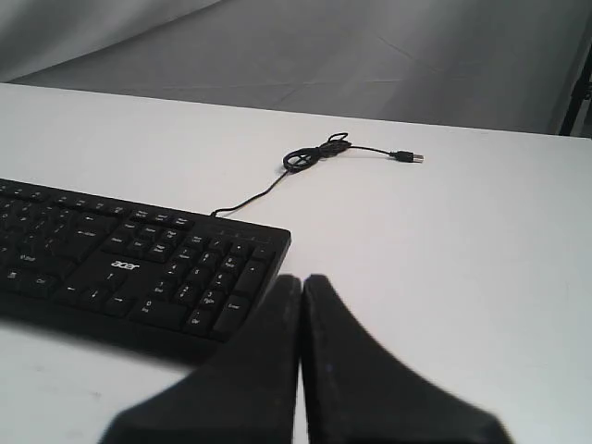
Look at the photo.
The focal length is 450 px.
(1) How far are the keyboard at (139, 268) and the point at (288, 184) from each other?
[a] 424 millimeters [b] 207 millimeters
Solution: b
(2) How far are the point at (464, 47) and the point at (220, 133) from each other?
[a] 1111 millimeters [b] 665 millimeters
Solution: b
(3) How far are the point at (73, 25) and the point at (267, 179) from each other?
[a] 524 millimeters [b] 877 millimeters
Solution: b
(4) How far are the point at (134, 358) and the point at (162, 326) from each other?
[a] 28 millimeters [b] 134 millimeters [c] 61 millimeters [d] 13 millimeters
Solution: a
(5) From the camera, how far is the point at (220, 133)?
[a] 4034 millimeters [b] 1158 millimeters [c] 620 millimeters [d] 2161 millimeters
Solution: c
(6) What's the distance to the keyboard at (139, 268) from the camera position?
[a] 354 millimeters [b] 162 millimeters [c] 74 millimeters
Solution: a
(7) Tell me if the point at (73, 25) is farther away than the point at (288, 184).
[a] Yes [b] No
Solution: a
